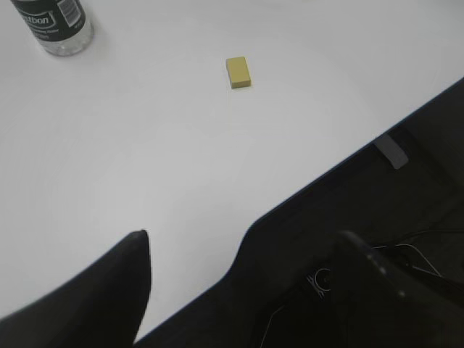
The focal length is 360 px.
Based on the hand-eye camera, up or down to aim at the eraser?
up
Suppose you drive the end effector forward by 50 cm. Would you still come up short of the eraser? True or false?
False.
